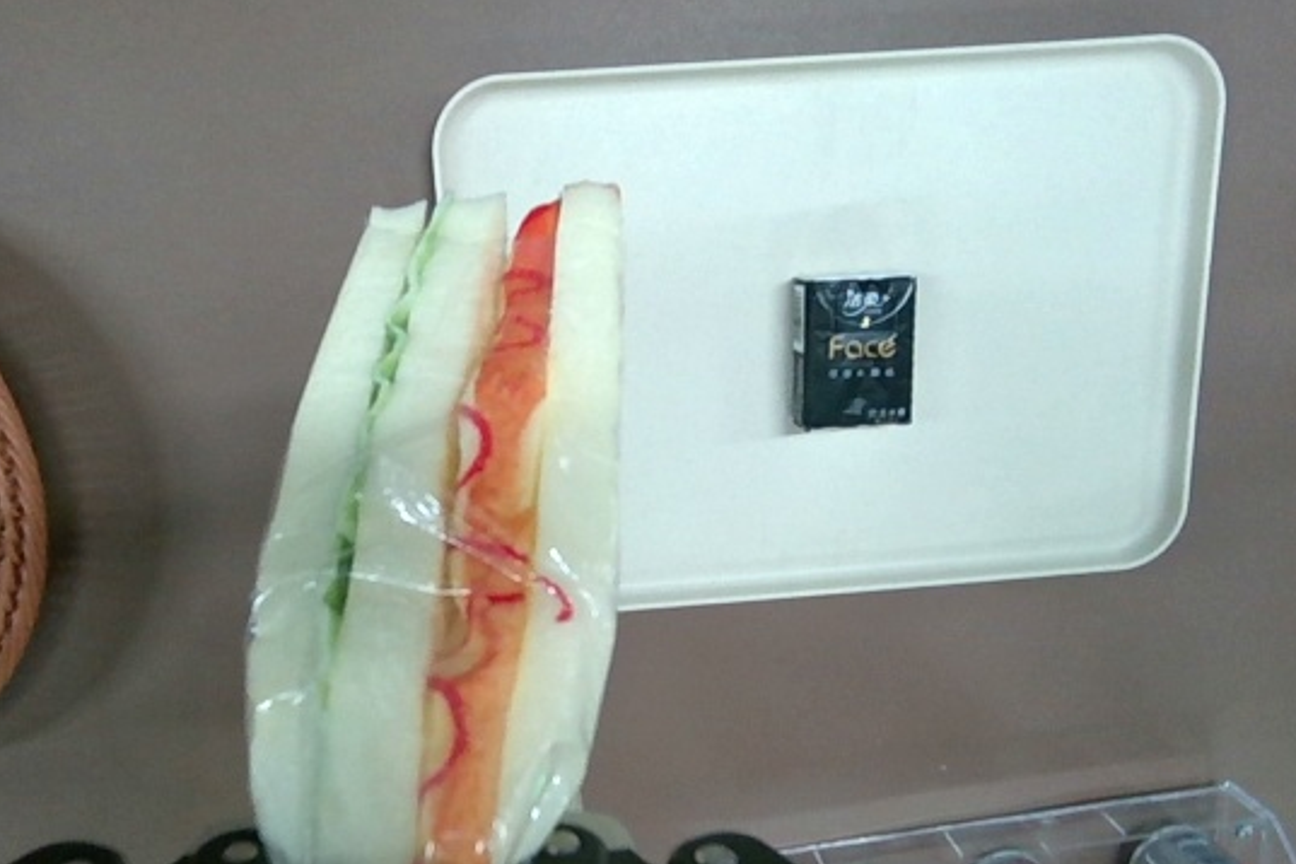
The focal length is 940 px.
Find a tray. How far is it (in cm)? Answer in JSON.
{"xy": [1031, 177], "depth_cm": 45.5}
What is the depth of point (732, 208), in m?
0.45
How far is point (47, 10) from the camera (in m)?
0.42
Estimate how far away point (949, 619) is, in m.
0.51
